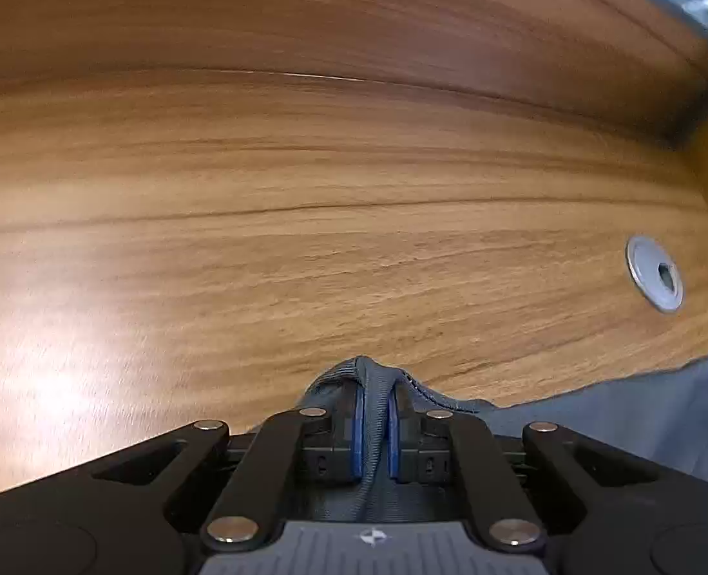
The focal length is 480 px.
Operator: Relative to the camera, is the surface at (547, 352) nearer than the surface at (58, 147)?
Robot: no
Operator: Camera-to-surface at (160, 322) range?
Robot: The surface at (160, 322) sits about 6.7 inches away.
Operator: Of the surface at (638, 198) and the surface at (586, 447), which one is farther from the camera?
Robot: The surface at (638, 198) is the farther one.
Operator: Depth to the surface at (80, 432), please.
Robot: Its depth is about 5.6 inches.
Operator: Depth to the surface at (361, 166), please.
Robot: It's roughly 9.6 inches from the lens.
